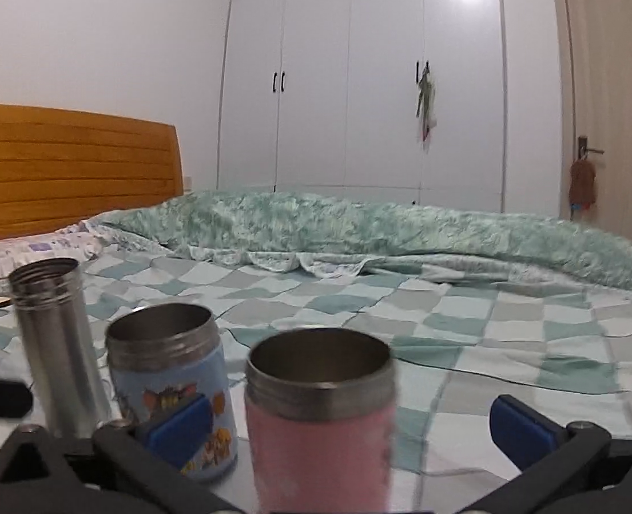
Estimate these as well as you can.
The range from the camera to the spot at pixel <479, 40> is 6 feet.
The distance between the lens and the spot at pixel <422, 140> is 7 feet.
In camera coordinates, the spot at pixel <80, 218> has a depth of 5 feet.
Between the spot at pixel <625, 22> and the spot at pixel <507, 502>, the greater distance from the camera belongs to the spot at pixel <625, 22>.
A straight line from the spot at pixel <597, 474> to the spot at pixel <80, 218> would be 6 feet long.
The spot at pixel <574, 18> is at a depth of 6 feet.
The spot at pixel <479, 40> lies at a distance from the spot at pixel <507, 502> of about 8 feet.
